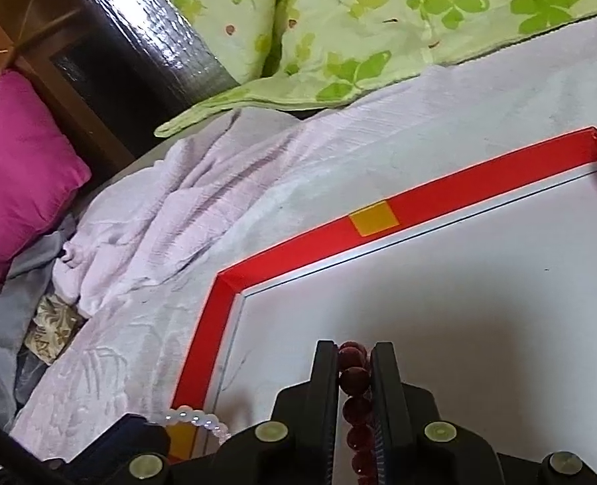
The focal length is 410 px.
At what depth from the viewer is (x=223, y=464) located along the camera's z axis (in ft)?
0.23

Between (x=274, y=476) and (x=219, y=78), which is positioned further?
(x=219, y=78)

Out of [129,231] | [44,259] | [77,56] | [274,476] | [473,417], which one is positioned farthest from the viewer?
[77,56]

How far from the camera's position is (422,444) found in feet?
0.24

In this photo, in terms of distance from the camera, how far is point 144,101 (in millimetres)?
930

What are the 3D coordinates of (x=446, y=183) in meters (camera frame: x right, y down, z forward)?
(0.080, -0.033, 0.211)

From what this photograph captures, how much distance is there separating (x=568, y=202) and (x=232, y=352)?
229 mm

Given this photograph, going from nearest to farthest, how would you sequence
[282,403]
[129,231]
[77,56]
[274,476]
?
[274,476], [282,403], [129,231], [77,56]

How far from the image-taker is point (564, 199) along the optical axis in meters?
0.18

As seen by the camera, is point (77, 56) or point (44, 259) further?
point (77, 56)

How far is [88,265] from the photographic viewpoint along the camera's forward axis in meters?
0.57

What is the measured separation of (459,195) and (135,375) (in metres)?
0.31

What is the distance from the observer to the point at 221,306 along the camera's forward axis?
291 mm

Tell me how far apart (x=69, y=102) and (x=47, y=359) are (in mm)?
531

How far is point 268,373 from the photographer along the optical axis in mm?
236

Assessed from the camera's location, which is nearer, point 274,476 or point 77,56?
point 274,476

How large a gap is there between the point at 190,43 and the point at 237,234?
608 mm

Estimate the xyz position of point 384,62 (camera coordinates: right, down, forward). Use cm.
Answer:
(10.0, -22.1, 45.8)

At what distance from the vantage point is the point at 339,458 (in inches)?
6.48

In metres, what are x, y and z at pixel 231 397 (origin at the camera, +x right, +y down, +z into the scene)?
(-0.044, 0.097, 0.243)

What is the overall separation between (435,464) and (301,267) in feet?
0.68

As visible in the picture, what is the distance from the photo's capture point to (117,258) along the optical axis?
0.51 metres

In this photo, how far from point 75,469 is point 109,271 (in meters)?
0.44
